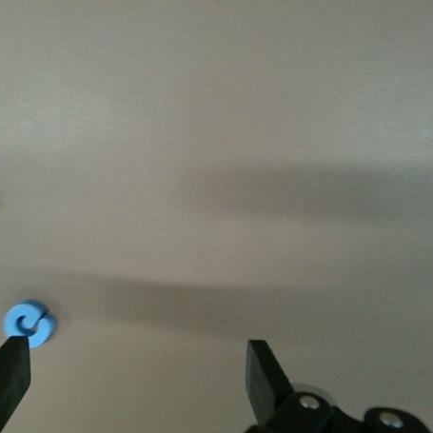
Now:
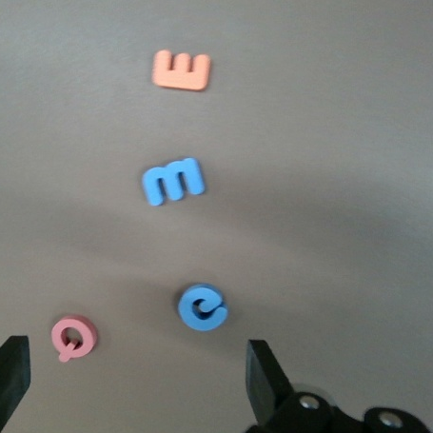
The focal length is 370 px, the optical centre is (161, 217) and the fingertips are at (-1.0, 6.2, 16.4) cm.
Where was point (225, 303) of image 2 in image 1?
[47, 313]
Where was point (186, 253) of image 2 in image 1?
out of view
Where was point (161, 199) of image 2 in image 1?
out of view
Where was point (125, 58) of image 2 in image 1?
out of view
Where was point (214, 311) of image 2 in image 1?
[38, 324]
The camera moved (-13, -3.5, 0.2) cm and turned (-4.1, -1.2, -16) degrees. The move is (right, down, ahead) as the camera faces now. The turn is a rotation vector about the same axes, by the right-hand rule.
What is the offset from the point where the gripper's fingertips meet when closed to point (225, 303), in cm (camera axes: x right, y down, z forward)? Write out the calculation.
In image 1: (47, 313)
Lens distortion: small
Without the rotation = (47, 313) rotated by (4.1, 1.2, 16) degrees = (39, 252)
Shift in x = 39 - 225 = -186 px
Pixels from centre = 39 - 161 = -122 px
Depth = (focal length * move right - pixels from centre * move ahead) / shift = (370 * (-13) - (-122) * 0.2) / (-186) = (-4810 - (-24.4)) / (-186) = -4785.6 / (-186) = 25.7 cm
Right of the camera = (x - centre x) * depth / focal length = (225 - 161) * 25.7 / 370 = 4.4 cm
Down from the camera = (y - centre y) * depth / focal length = (303 - 217) * 25.7 / 370 = 6.0 cm
Offset = (right, down, depth) - fingertips = (4.4, 6.0, 25.7) - (-1.0, 6.2, 16.4) = (5.4, -0.2, 9.3) cm
Between the fingers? no
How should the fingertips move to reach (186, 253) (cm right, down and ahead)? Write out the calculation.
In image 1: out of view, so can't triangulate
Estimated depth ≈ 25.5 cm
Right of the camera = (x - centre x) * depth / focal length = (186 - 161) * 25.5 / 370 = 1.7 cm
Down from the camera = (y - centre y) * depth / focal length = (253 - 217) * 25.5 / 370 = 2.5 cm
Offset = (right, down, depth) - fingertips = (1.7, 2.5, 25.5) - (-1.0, 6.2, 16.4) = (2.7, -3.7, 9.1) cm
Between the fingers? no
